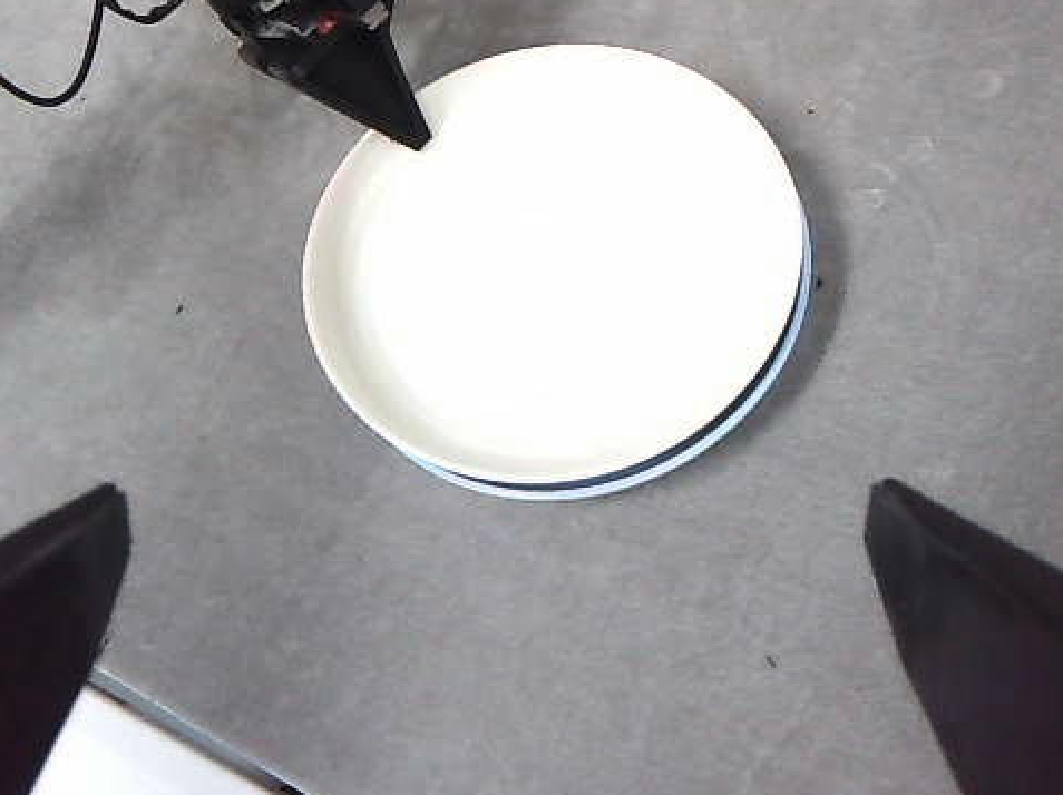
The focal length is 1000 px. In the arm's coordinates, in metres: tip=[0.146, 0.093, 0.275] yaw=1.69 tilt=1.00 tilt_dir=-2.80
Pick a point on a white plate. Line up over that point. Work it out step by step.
White plate: pixel (547, 292)
Spot straight below the gripper: (753, 791)
Gap right in the picture ≈ -0.060 m
Gap up in the picture ≈ 0.191 m
Picture right, in the arm's axes = (cos(yaw), sin(yaw)) = (cos(1.69), sin(1.69)) = (-0.119, 0.993)
Picture up, in the arm's axes = (-sin(yaw), cos(yaw)) = (-0.993, -0.119)
Move = gap right × picture right + gap up × picture up = -0.060 × (-0.119, 0.993) + 0.191 × (-0.993, -0.119) = (-0.183, -0.082) m
New position = tip + move = (0.146, 0.093) + (-0.183, -0.082) = (-0.037, 0.011) m
Distance to move = √((-0.183)² + (-0.082)²) = 0.201 m
Lined up before the move (within 0.02 m)? 0.201 ≥ 0.02, so no
